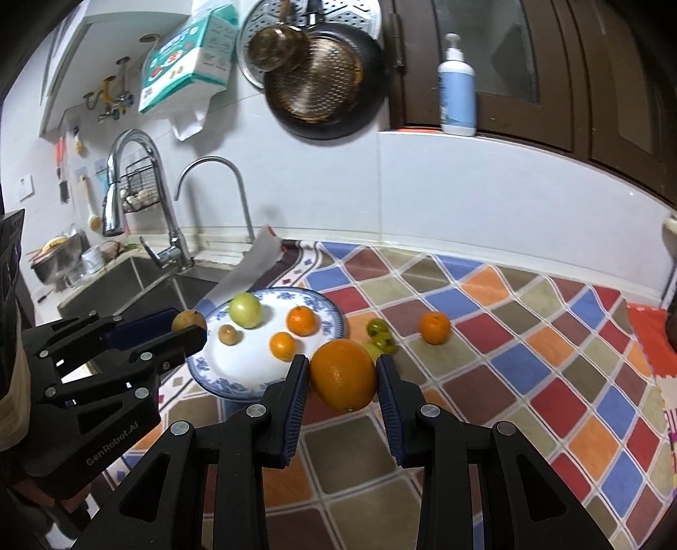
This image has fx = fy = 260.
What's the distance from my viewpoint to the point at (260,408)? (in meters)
0.073 meters
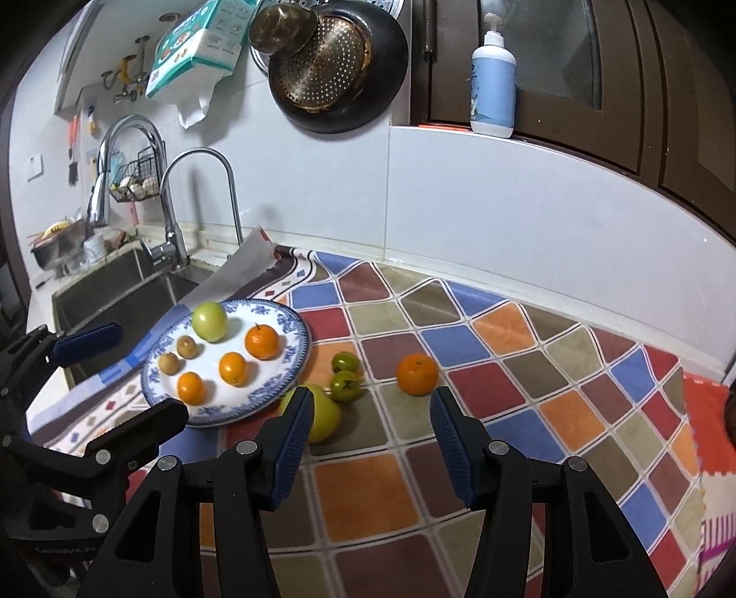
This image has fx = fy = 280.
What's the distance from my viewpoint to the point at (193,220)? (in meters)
0.618 meters
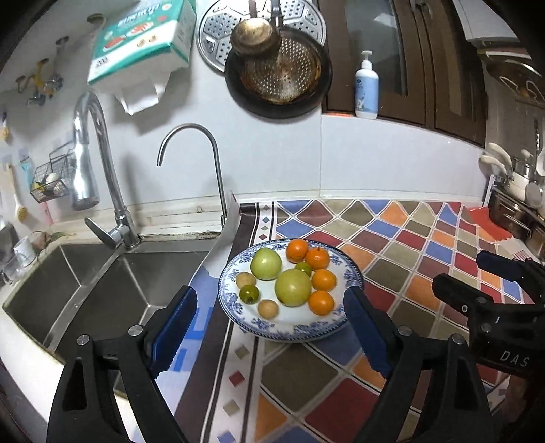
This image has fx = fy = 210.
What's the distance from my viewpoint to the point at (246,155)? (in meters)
0.463 meters
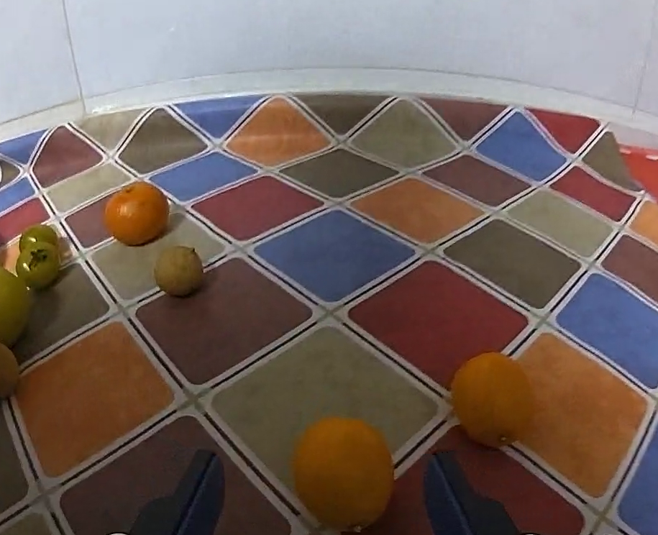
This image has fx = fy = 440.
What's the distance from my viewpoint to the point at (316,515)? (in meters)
0.127 meters
